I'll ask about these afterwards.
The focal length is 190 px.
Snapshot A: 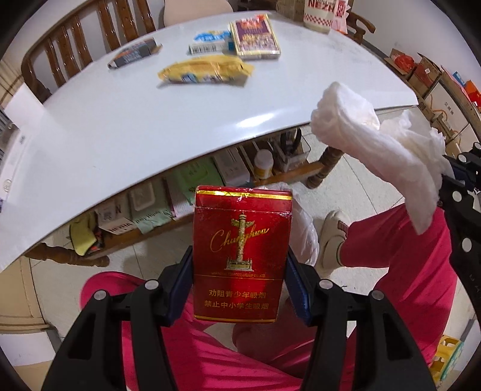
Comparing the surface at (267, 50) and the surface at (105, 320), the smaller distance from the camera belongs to the surface at (105, 320).
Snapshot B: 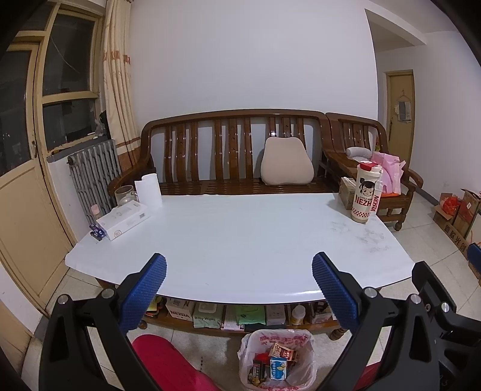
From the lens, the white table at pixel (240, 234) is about 52.0 centimetres away.
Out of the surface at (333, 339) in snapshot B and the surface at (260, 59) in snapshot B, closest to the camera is the surface at (333, 339) in snapshot B.
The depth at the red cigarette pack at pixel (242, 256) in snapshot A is 10.1 centimetres.
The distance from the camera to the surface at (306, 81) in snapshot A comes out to 18.1 centimetres.
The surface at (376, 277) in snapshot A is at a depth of 56.3 centimetres.
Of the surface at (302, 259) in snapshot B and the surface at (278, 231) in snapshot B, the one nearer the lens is the surface at (302, 259) in snapshot B.
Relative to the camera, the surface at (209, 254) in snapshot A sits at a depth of 10.1 centimetres.
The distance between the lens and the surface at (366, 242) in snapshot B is 42.6 centimetres.
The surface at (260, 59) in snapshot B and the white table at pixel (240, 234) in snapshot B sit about 150.2 centimetres from each other.
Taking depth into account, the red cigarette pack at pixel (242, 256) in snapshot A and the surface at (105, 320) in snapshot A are 7.8 centimetres apart.
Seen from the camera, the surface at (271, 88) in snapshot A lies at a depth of 17.5 centimetres.
